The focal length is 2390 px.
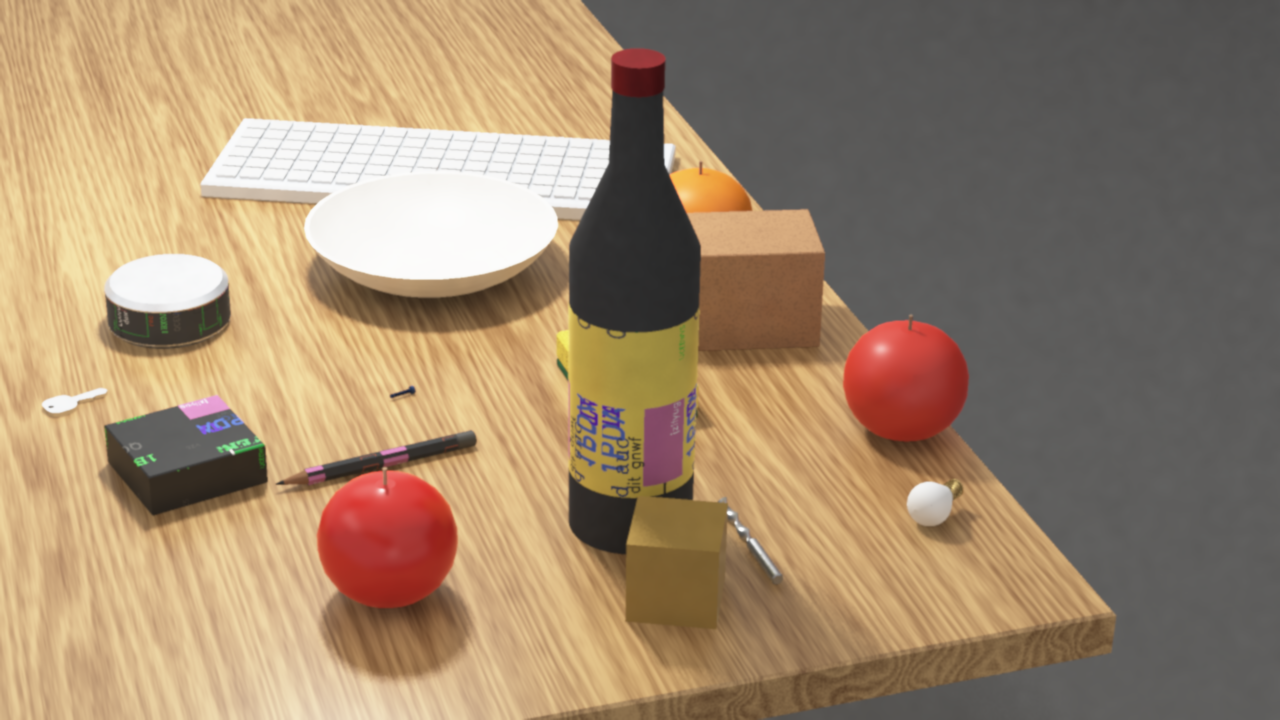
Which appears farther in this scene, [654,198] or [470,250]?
[470,250]

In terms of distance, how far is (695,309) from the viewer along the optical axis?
1375 millimetres

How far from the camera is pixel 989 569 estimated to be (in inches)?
55.86

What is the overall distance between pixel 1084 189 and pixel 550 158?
1.928 m

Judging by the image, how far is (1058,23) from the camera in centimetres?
430.7

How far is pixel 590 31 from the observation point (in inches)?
86.45

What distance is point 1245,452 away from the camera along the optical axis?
297.7 cm

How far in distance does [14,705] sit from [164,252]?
557 mm

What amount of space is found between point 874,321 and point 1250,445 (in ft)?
1.798

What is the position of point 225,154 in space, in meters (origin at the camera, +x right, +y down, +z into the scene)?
(-0.330, -0.164, 1.902)

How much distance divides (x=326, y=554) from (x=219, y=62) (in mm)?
876

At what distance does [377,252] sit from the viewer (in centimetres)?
177.3

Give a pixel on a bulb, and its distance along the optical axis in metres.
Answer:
[933, 501], 1.444 metres

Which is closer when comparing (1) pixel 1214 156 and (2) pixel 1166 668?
(2) pixel 1166 668

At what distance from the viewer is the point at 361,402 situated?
158.3cm

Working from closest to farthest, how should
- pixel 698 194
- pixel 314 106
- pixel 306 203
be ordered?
pixel 698 194
pixel 306 203
pixel 314 106

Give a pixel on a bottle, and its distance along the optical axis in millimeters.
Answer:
[632,322], 1352 millimeters

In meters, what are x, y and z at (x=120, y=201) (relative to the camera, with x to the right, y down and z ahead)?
(-0.403, -0.123, 1.854)

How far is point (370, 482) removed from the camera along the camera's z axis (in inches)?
53.31
